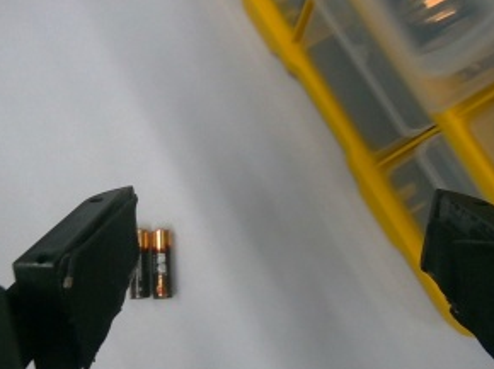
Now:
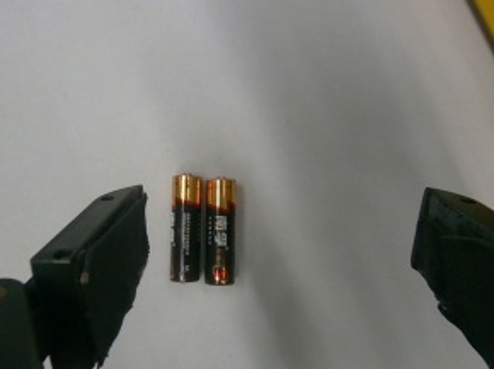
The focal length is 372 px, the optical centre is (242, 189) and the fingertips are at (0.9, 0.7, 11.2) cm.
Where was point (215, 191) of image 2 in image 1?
[156, 238]
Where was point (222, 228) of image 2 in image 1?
[162, 261]
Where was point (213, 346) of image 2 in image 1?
[162, 342]
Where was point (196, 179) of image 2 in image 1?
[144, 231]
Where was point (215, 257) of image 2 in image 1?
[158, 280]
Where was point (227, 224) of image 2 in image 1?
[165, 258]
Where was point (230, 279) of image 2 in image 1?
[170, 295]
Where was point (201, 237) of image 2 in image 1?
[149, 268]
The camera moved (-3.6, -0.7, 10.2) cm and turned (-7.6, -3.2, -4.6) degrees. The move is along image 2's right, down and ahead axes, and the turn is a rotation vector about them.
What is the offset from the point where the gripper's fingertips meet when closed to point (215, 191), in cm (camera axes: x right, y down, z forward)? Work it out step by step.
Same point in image 1: (156, 238)
Lens distortion: small
Corrected for the turn = (156, 238) rotated by (7.6, 3.2, 4.6) degrees = (177, 182)
Parallax in x = 177 − 215 = -38 px
Pixels from centre = 177 − 242 = -65 px
Depth = (focal length × move right − pixels from centre × move ahead) ÷ parallax = (372 × (-3.6) − (-65) × 10.2) ÷ (-38) = (-1339.2 − (-663)) ÷ (-38) = -676.2 ÷ (-38) = 17.8 cm
Right of the camera = (x − centre x) × depth ÷ focal length = (215 − 242) × 17.8 ÷ 372 = -1.3 cm
Down from the camera = (y − centre y) × depth ÷ focal length = (191 − 189) × 17.8 ÷ 372 = 0.1 cm
From the fingertips = (right, down, depth) − fingertips = (-1.3, 0.1, 17.8) − (0.9, 0.7, 11.2) = (-2.2, -0.6, 6.6) cm
If I closed now, would that point be between the fingertips? no
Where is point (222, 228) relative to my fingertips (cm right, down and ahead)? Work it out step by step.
Same point in image 1: (162, 261)
Lens distortion: small
Corrected for the turn = (162, 261) rotated by (7.6, 3.2, 4.6) degrees = (181, 205)
Parallax in x = 181 − 222 = -41 px
Pixels from centre = 181 − 242 = -61 px
Depth = (focal length × move right − pixels from centre × move ahead) ÷ parallax = (372 × (-3.6) − (-61) × 10.2) ÷ (-41) = (-1339.2 − (-622.2)) ÷ (-41) = -717 ÷ (-41) = 17.5 cm
Right of the camera = (x − centre x) × depth ÷ focal length = (222 − 242) × 17.5 ÷ 372 = -0.9 cm
Down from the camera = (y − centre y) × depth ÷ focal length = (228 − 189) × 17.5 ÷ 372 = 1.8 cm
From the fingertips = (right, down, depth) − fingertips = (-0.9, 1.8, 17.5) − (0.9, 0.7, 11.2) = (-1.8, 1.1, 6.3) cm
If I closed now, would that point be between the fingertips? no
